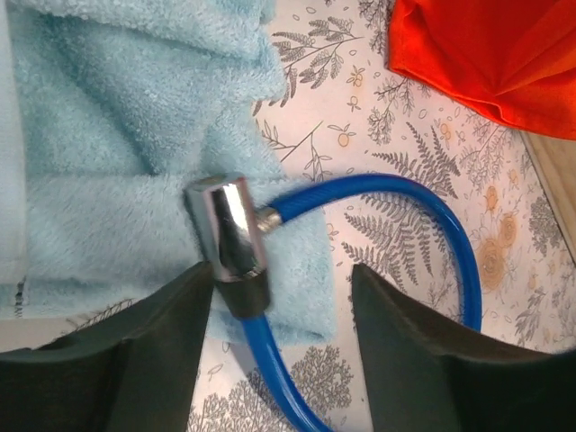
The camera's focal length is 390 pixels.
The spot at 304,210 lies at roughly 7.5 in from the camera.
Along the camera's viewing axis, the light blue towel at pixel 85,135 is 5.7 in out.
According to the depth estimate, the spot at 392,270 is 10.2 in from the camera.
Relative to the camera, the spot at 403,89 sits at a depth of 10.7 in.
